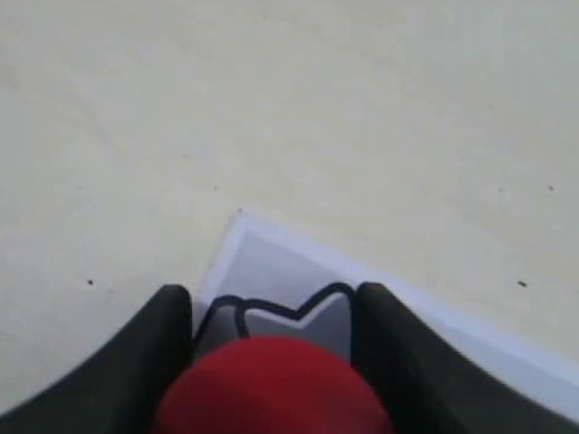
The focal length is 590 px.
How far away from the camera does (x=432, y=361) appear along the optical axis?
0.087 metres

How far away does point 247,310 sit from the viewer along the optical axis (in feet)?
0.450

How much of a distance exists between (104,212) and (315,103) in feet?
0.199

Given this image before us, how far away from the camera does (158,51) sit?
0.156 meters

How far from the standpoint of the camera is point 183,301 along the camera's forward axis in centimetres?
10.8

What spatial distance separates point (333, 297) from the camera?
0.139m

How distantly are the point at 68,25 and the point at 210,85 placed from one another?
44mm

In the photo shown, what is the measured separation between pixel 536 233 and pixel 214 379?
0.310 feet

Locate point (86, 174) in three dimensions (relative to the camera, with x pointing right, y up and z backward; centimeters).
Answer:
(-5.1, 1.1, -14.6)

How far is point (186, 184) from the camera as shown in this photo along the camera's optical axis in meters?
0.146

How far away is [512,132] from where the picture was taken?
15.2 cm

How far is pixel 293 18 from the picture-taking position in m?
0.160

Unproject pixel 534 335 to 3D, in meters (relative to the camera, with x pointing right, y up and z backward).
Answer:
(0.055, -0.026, -0.138)

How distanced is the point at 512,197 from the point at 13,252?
0.399ft

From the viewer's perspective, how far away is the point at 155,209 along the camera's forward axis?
14.4 cm

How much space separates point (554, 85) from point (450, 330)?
0.231 ft

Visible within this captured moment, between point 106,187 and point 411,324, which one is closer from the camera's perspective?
point 411,324

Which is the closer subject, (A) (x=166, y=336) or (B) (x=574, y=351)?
(A) (x=166, y=336)

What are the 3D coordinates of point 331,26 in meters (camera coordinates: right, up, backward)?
(0.011, 0.052, -0.160)

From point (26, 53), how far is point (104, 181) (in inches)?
1.76

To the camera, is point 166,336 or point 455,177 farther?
point 455,177
